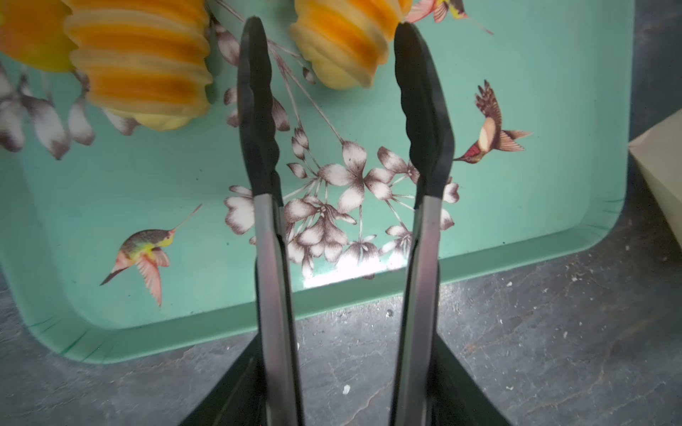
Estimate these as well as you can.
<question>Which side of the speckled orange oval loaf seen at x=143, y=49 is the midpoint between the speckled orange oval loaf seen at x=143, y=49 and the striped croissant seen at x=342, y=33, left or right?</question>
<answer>right</answer>
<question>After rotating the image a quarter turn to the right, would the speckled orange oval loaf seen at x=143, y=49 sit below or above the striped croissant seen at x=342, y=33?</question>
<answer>above</answer>
